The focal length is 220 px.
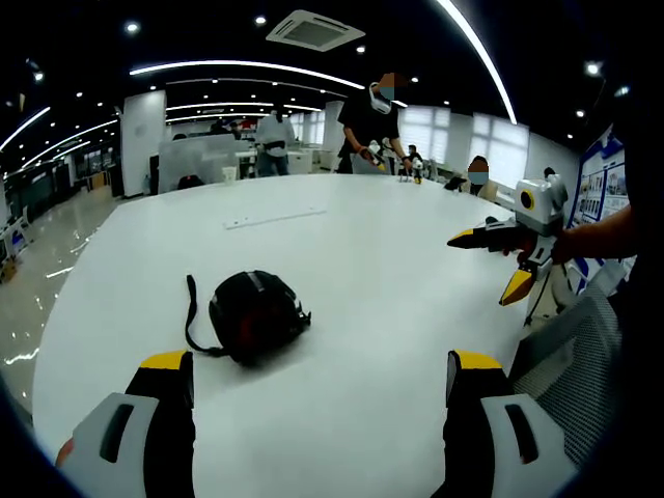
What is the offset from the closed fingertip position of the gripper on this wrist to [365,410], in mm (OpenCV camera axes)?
(34, 95, 56)

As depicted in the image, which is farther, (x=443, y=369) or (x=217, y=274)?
(x=217, y=274)

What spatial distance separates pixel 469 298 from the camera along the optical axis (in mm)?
330

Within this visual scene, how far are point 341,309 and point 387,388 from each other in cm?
13.0

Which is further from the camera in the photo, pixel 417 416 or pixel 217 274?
pixel 217 274

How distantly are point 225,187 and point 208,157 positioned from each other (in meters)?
0.264

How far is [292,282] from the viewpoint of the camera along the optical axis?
34.2 cm

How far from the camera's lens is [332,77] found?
145.44 inches

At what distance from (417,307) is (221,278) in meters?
0.317

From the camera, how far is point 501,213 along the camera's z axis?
3.653 feet

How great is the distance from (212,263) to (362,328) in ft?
0.949

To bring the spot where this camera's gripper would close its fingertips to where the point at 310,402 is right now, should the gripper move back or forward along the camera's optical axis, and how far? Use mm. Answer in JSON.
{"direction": "forward", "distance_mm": 63}

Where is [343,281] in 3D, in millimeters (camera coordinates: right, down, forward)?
(28, 47, 357)

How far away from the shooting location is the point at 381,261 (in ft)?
1.395

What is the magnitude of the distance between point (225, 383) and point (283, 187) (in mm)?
869

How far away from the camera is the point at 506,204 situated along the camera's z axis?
2608 mm

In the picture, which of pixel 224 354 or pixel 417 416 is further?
pixel 224 354

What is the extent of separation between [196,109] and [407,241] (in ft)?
22.416

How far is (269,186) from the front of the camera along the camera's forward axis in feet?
3.080

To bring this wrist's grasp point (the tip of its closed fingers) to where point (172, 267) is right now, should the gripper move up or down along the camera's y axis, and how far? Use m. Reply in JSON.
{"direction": "up", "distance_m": 0.032}

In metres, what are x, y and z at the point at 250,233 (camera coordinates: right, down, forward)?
(-0.178, -0.045, 0.489)

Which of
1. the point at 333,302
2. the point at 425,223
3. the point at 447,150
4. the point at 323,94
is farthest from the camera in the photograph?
the point at 323,94

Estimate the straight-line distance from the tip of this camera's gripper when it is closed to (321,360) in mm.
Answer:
125

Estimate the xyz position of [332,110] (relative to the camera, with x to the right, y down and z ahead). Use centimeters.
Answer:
(16.9, -425.5, 555.1)

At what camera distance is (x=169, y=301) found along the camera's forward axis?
0.266 meters

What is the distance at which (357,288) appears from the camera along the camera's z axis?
1.126 feet

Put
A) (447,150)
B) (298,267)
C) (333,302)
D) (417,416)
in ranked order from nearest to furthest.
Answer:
(417,416)
(333,302)
(298,267)
(447,150)
